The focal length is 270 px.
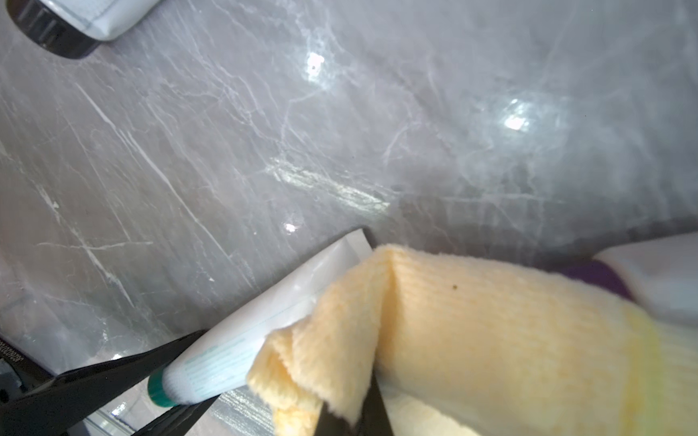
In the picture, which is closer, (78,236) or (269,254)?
(269,254)

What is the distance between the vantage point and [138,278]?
0.18 meters

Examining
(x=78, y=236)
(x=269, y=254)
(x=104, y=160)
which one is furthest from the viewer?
(x=78, y=236)

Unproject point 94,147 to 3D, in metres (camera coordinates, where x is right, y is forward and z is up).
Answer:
(-0.151, 0.164, 0.039)

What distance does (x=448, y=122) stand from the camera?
0.10 metres

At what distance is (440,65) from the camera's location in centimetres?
9.1

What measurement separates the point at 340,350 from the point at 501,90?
0.295 ft

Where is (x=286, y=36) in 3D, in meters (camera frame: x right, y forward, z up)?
(-0.024, 0.107, 0.066)

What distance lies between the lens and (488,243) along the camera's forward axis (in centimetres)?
10.1

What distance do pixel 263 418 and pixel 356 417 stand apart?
0.14 meters

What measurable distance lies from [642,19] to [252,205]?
148 mm

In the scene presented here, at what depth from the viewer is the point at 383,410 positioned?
7.0cm

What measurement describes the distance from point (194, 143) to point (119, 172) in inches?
2.52

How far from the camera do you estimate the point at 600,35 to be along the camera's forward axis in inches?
2.97

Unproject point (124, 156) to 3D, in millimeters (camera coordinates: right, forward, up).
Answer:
(-128, 157, 33)

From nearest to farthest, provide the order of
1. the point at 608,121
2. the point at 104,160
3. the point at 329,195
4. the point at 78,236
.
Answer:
the point at 608,121 < the point at 329,195 < the point at 104,160 < the point at 78,236

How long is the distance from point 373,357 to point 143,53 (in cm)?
16.4

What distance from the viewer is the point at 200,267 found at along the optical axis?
16.0 centimetres

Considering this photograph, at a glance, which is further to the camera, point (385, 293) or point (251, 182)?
point (251, 182)

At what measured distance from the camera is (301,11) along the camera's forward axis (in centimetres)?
10.2

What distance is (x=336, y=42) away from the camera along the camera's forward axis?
101 mm

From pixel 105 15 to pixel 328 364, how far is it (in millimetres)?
153

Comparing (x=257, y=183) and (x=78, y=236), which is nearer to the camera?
(x=257, y=183)
